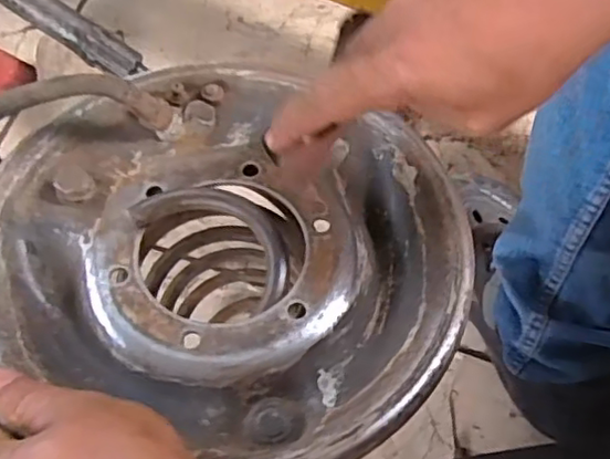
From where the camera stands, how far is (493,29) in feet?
0.904

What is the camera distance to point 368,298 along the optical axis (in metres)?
0.389

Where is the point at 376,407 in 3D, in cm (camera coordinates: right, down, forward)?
(3.5, 8.7, 32.9)

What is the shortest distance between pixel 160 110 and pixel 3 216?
106 millimetres

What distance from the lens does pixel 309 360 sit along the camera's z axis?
362mm

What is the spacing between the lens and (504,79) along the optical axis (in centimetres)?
28.3

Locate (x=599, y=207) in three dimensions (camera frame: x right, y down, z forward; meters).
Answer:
(0.201, -0.014, 0.460)

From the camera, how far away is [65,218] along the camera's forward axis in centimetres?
40.9

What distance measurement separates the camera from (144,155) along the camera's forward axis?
434 millimetres

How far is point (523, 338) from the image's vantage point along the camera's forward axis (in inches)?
20.28

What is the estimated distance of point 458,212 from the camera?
395mm

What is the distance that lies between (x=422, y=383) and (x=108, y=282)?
17.7 cm

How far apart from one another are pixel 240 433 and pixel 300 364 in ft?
0.152

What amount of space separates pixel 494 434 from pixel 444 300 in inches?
12.20

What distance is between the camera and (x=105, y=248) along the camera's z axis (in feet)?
1.308

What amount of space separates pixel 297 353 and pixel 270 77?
0.188 m

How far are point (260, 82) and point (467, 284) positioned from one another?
19.1 centimetres

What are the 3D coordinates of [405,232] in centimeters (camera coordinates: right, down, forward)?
(6.1, 0.3, 41.8)
